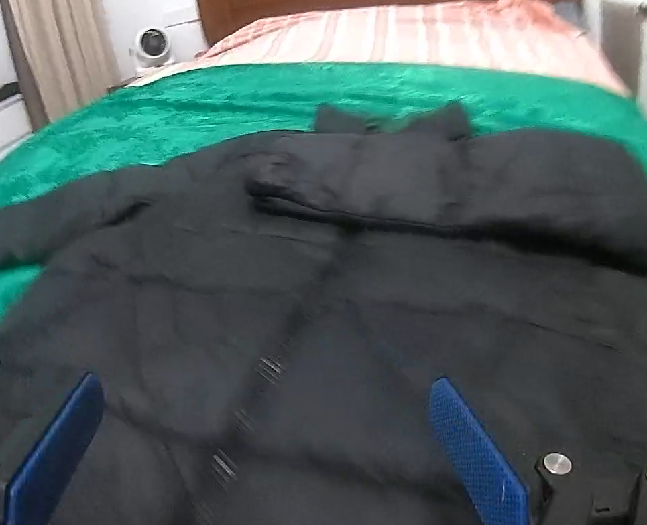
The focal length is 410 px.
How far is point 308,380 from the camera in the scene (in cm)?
18.8

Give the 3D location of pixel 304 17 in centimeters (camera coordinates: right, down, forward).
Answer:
(-5.4, -114.5, 168.0)

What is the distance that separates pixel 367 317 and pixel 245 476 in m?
0.112

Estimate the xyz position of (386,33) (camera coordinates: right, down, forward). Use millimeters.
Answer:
(276, -889, 1423)

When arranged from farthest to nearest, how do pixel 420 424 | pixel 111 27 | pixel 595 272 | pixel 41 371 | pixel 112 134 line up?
pixel 111 27, pixel 112 134, pixel 595 272, pixel 41 371, pixel 420 424

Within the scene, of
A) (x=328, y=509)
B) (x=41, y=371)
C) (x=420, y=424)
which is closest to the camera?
(x=328, y=509)

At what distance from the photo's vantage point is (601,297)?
226 mm

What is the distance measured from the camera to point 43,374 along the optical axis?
0.658ft

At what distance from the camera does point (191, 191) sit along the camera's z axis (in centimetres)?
41.4

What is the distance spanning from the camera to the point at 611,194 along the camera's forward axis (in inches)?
10.71

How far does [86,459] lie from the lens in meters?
0.153

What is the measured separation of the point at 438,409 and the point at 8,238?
0.487 metres

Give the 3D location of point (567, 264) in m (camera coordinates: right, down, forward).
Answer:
(0.180, 0.002, 0.263)

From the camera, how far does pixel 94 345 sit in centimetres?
22.0

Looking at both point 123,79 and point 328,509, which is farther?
point 123,79

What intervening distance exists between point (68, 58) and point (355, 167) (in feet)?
9.183

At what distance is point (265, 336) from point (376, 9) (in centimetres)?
180.5

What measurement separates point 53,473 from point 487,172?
0.343 metres

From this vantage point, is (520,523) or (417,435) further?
(417,435)

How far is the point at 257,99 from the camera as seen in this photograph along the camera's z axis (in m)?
0.835

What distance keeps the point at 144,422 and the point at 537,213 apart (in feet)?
0.946

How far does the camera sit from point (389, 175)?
13.37 inches

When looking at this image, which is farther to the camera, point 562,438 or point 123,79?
point 123,79
